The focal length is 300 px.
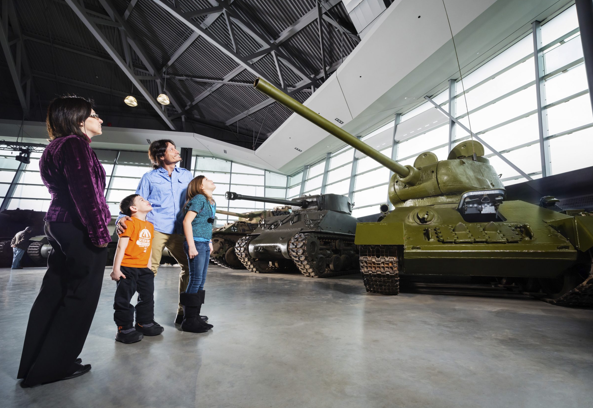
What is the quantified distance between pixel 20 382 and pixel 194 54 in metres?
16.1

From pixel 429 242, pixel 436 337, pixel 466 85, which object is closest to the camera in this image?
pixel 436 337

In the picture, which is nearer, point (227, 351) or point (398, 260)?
point (227, 351)

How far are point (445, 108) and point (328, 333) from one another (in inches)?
445

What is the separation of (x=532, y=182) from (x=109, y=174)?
21.3 metres

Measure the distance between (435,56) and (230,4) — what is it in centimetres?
772

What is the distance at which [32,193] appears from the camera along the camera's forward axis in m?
17.4

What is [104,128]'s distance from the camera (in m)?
17.2

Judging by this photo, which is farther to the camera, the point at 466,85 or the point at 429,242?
the point at 466,85

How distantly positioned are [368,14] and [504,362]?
10145mm

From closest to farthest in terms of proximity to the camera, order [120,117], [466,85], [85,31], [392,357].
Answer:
[392,357]
[466,85]
[85,31]
[120,117]

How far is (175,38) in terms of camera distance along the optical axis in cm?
1431

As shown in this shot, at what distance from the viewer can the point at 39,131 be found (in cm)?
1796

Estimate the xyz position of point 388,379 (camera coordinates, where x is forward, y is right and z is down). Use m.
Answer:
(1.66, 0.51, 0.97)

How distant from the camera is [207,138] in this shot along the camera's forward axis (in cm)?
1840

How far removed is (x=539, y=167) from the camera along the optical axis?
7.89 m

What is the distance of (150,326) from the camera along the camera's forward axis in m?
2.49

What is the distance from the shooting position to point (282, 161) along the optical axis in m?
18.7

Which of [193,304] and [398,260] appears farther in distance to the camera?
[398,260]

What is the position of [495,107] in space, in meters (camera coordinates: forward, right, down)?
(9.43, 6.32, -3.07)

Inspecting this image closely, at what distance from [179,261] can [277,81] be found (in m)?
13.6

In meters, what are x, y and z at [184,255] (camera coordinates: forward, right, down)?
(2.87, -1.05, 0.48)

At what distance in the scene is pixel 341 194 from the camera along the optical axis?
10.2 metres
